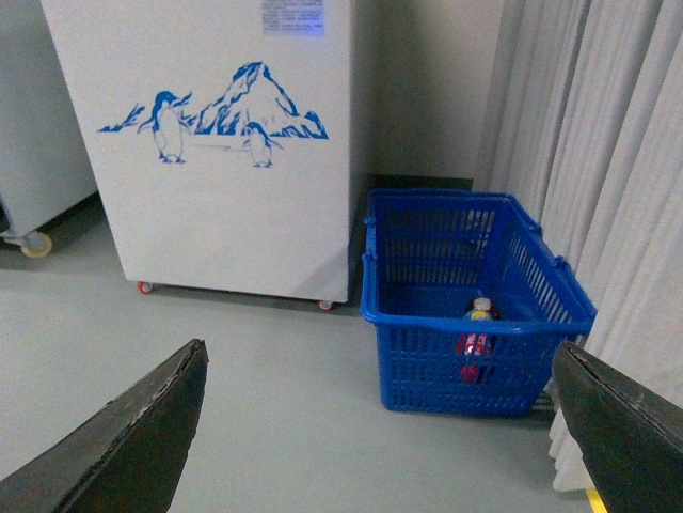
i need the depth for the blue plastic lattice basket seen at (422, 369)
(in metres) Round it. 0.68 metres
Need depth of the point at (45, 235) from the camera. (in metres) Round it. 1.20 metres
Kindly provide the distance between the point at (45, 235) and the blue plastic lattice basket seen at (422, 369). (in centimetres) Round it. 113 centimetres
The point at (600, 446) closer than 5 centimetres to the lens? nope
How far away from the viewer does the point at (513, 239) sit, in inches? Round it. 34 inches
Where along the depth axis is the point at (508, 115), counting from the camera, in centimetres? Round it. 93 centimetres
